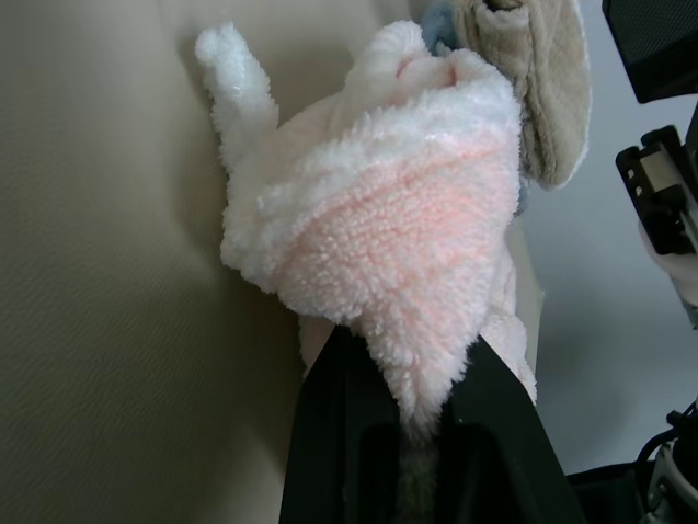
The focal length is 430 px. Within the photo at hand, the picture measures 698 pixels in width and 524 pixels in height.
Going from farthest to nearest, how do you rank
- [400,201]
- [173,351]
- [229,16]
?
[229,16], [173,351], [400,201]

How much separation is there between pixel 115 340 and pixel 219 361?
0.068 ft

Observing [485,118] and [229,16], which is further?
[229,16]

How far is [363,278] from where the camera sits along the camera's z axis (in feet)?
0.193

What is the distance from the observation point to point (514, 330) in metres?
0.089

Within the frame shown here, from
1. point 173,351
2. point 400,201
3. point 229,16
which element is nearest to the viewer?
point 400,201

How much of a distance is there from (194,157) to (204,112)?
1.4cm

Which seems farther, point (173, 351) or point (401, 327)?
point (173, 351)

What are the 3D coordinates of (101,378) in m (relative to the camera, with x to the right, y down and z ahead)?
(-0.041, 0.020, 0.071)

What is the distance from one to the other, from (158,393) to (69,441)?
0.015 meters

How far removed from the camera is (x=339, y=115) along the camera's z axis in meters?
0.086

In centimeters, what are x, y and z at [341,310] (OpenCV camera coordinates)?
(-0.1, 0.7, 6.2)

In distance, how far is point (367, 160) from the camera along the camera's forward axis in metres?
0.060

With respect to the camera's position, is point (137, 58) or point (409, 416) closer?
point (409, 416)

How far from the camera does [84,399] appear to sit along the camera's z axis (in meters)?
0.069

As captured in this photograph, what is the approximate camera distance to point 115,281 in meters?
0.076

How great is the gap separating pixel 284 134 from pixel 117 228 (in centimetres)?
3.9

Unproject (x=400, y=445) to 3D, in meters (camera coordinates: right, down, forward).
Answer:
(0.007, 0.026, 0.061)

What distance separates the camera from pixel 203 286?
0.088 m

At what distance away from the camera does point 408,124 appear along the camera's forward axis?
2.43 inches

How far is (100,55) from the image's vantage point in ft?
0.277

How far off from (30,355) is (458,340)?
0.210ft

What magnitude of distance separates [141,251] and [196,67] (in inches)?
2.01
